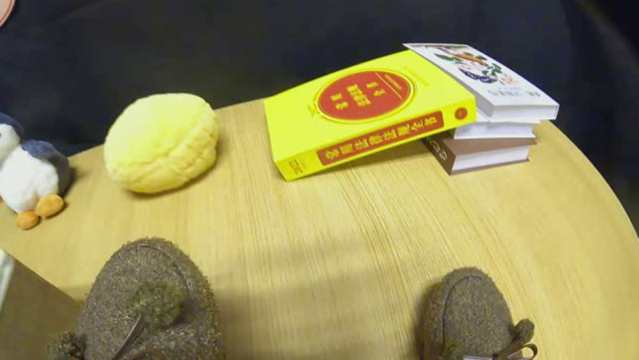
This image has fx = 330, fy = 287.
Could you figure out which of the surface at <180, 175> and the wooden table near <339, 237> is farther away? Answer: It's the surface at <180, 175>.
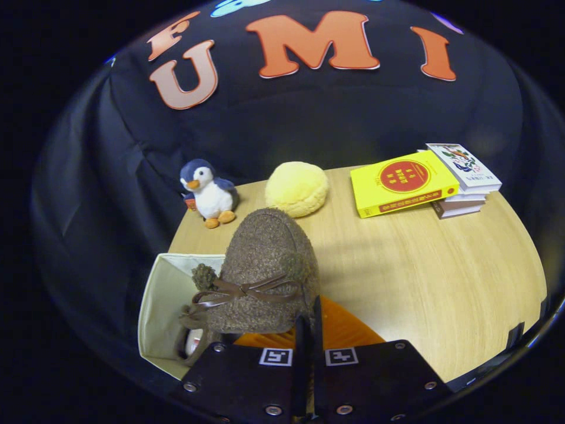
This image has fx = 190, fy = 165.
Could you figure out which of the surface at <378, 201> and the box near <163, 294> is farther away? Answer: It's the surface at <378, 201>.
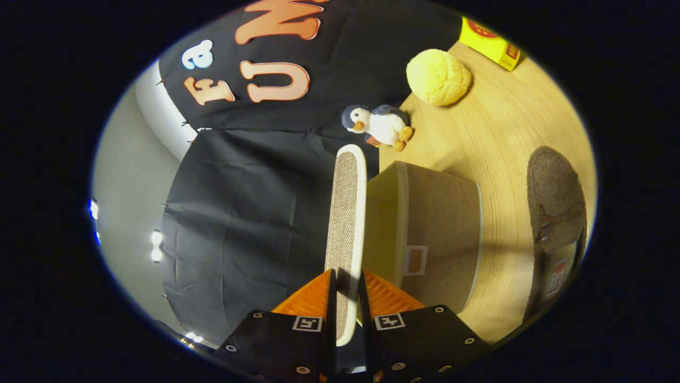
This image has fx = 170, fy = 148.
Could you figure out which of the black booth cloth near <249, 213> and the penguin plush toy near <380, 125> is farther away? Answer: It's the black booth cloth.
